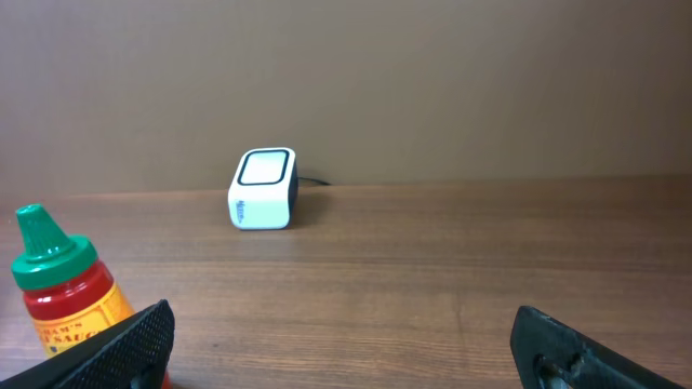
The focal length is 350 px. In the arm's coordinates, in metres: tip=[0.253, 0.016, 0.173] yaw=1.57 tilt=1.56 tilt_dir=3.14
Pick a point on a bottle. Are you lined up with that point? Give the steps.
Bottle: pixel (76, 302)
Spot straight below the gripper: below the image
Error right in the image ≈ -0.161 m
Error up in the image ≈ 0.085 m
Image right, in the arm's axes = (cos(yaw), sin(yaw)) = (cos(1.57), sin(1.57)) = (0.001, 1.000)
Image up, in the arm's axes = (-sin(yaw), cos(yaw)) = (-1.000, 0.001)
Move = error right × image right + error up × image up = -0.161 × (0.001, 1.000) + 0.085 × (-1.000, 0.001) = (-0.085, -0.161) m
Target = tip + move = (0.253, 0.016) + (-0.085, -0.161) = (0.168, -0.145) m
Length of the move = √((-0.085)² + (-0.161)²) = 0.182 m
Lined up (within 0.02 m)? 0.182 ≥ 0.02, so no
